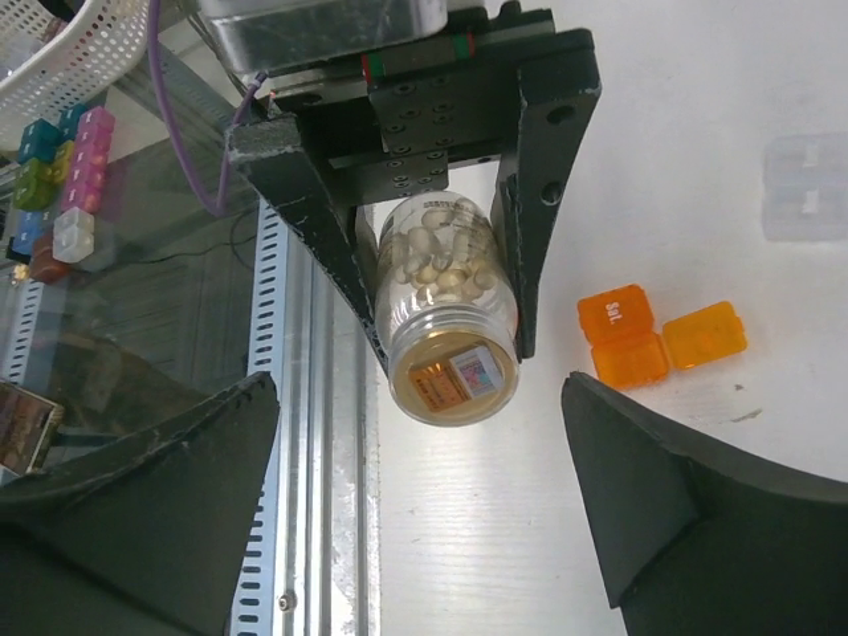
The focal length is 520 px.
Given the gripper's current pointing direction, how far ahead of the fingertips is the bottle at (445, 298)?
A. 5.9 cm
B. 12.0 cm
C. 1.4 cm
D. 2.9 cm
D
Which side of the fingers is the bottle at (445, 298) on, and how far over?
0.8 cm right
